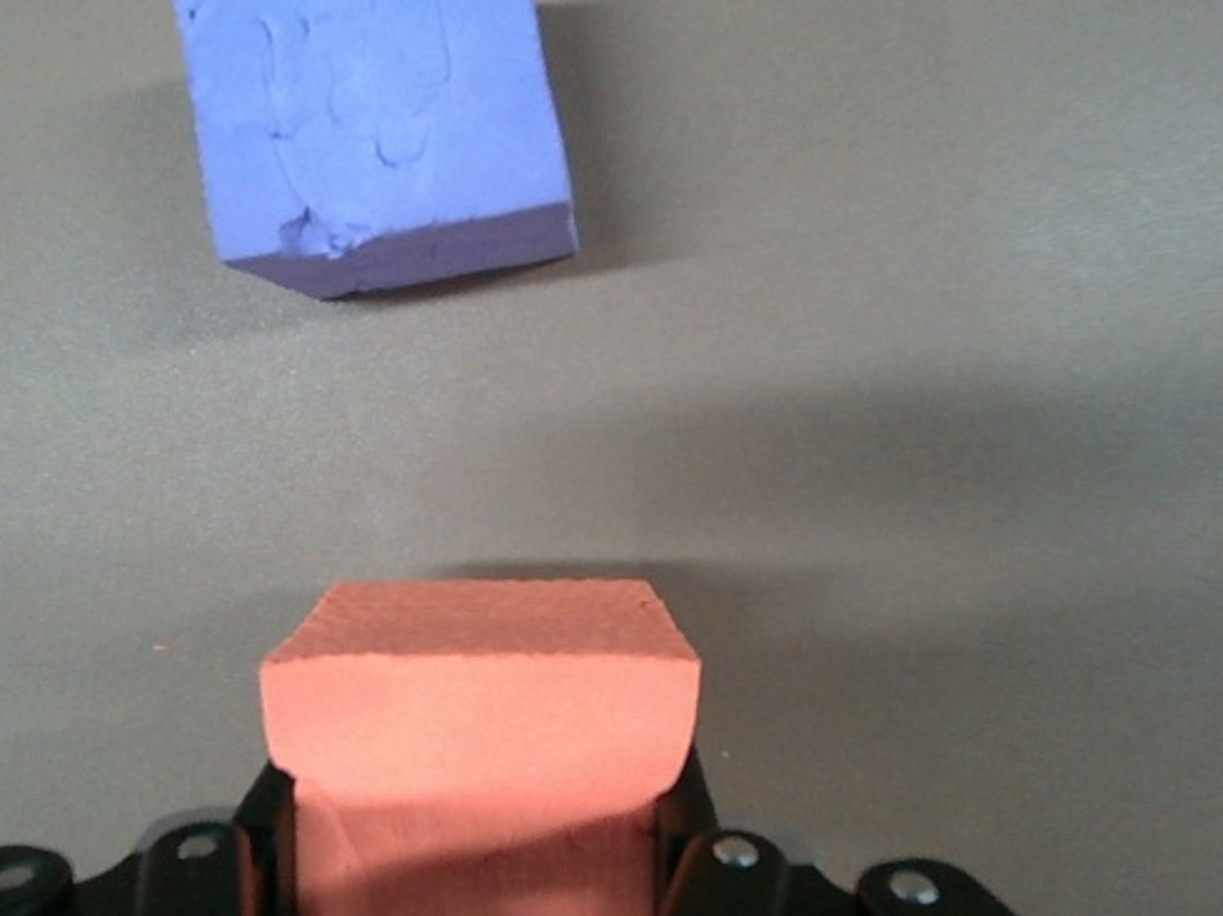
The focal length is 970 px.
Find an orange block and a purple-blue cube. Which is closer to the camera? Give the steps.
Orange block: pixel (477, 687), depth ≈ 12.5 cm
Purple-blue cube: pixel (370, 63), depth ≈ 16.1 cm
Comparison: 12.5 < 16.1
Closer to the camera: orange block
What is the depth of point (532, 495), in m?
0.221
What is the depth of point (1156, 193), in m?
0.212
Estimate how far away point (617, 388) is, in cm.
21.9
